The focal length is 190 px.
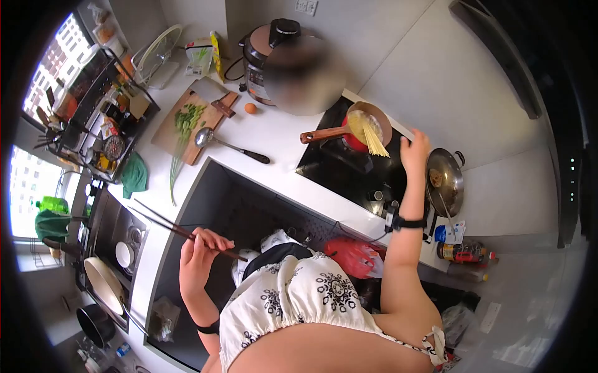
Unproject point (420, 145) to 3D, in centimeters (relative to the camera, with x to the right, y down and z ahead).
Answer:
(29.2, -11.6, 39.5)

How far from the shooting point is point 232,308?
256mm

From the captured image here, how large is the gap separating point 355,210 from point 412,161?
1.221 ft

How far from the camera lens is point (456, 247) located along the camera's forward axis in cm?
67.5

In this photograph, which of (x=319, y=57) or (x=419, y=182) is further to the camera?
(x=319, y=57)

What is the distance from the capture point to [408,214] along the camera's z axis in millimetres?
383

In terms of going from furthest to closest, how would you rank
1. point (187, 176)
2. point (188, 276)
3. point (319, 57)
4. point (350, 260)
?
point (350, 260) → point (187, 176) → point (319, 57) → point (188, 276)

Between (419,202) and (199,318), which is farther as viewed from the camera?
(419,202)

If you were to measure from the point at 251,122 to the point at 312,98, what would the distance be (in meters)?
0.275

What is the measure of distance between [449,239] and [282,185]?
84.0 centimetres

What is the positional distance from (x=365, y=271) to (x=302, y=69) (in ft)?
3.696

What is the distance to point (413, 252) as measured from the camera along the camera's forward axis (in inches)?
14.06

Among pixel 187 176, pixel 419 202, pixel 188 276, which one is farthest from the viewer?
pixel 187 176

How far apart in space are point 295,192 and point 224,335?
1.778 feet

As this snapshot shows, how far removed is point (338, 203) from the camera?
0.717 meters

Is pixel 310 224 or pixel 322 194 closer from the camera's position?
pixel 322 194

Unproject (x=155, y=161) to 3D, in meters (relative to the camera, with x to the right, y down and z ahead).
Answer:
(-0.588, -0.125, 0.595)

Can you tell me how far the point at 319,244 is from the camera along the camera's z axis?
151.2cm

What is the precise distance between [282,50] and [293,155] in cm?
39.2

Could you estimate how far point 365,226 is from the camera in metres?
0.726

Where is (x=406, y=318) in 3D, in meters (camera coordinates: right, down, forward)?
(0.134, 0.161, 0.179)

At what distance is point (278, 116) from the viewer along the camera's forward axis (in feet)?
2.332

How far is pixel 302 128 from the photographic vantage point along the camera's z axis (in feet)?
2.418
